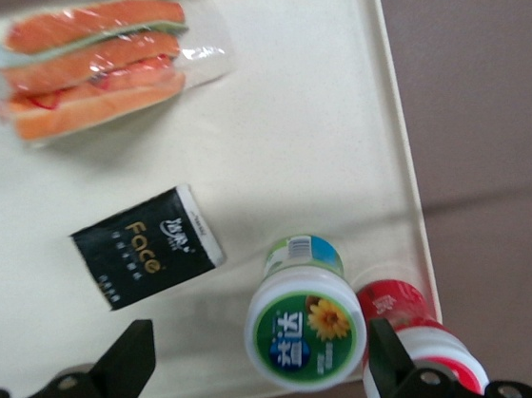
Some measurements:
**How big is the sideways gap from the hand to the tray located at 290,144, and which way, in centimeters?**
right by 1.1 cm

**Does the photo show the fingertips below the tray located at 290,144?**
yes

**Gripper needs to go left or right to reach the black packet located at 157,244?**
left

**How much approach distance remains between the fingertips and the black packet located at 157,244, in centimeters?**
6.3 cm

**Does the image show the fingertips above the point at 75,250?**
no

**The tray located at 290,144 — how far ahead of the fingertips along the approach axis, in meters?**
0.087 m

